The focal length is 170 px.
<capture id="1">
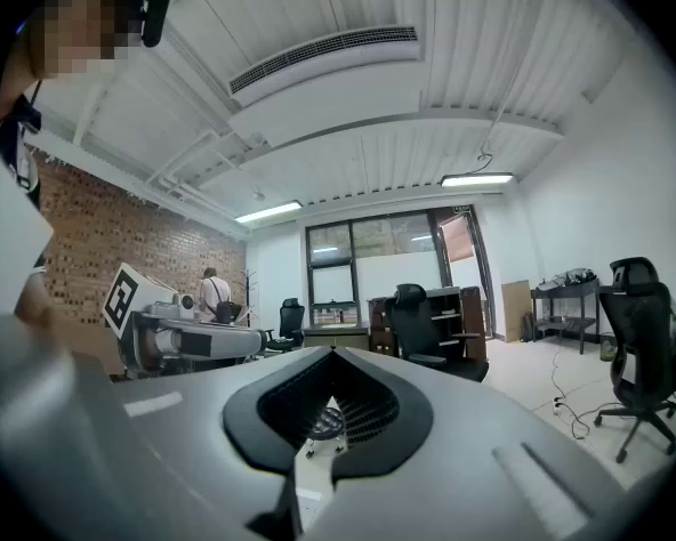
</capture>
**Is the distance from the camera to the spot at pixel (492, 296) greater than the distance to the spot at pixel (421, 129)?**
yes

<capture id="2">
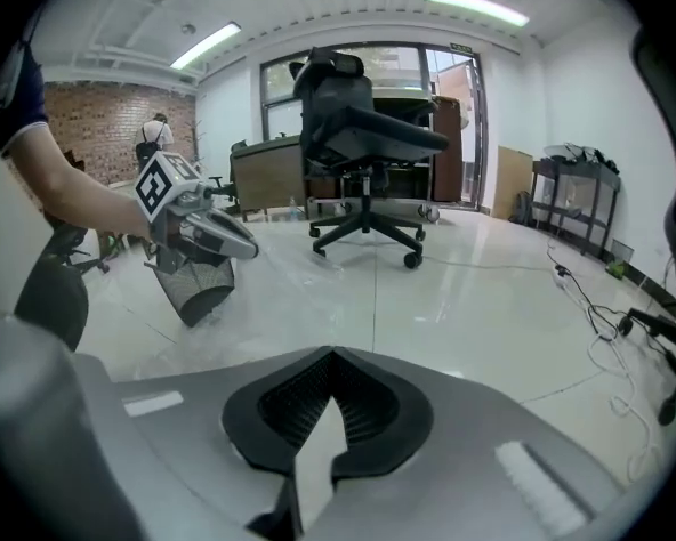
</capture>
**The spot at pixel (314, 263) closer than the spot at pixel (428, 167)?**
yes

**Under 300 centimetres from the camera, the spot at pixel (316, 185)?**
yes

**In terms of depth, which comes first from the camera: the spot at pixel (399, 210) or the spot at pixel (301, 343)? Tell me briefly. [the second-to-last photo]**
The spot at pixel (301, 343) is closer to the camera.

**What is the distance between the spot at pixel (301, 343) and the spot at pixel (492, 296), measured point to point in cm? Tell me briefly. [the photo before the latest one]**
~356 centimetres

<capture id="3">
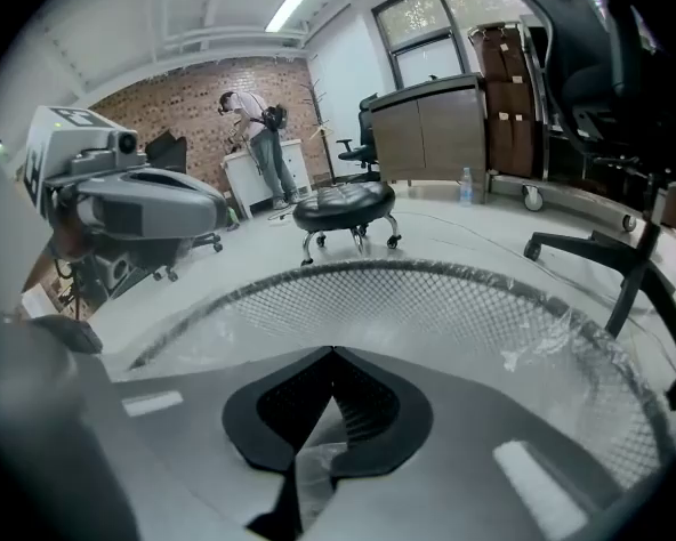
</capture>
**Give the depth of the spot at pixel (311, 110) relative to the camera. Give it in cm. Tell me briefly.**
Its depth is about 221 centimetres.

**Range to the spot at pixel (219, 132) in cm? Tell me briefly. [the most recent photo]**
Estimated at 167 centimetres.

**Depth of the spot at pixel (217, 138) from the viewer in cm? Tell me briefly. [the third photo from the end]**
It's roughly 121 centimetres from the lens.

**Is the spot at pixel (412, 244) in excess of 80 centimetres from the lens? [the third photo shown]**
no

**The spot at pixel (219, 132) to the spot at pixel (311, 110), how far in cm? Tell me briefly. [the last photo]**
About 151 centimetres apart.

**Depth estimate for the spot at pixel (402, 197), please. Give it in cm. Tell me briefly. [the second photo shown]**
138 centimetres.

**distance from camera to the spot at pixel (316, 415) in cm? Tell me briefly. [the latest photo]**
Close to 9 centimetres.

